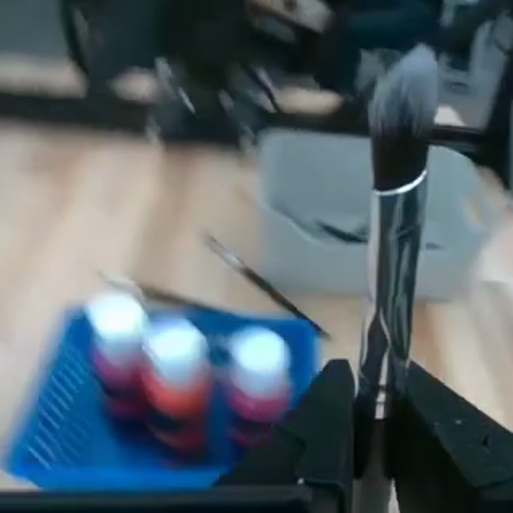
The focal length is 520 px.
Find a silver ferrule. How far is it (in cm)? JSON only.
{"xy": [399, 204], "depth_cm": 8.3}
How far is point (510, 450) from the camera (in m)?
0.07
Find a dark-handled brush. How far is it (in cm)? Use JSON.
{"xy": [404, 107], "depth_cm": 8.3}
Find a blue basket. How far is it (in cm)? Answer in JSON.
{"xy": [73, 450], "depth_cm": 29.8}
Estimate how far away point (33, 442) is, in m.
0.26
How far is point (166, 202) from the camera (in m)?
0.53
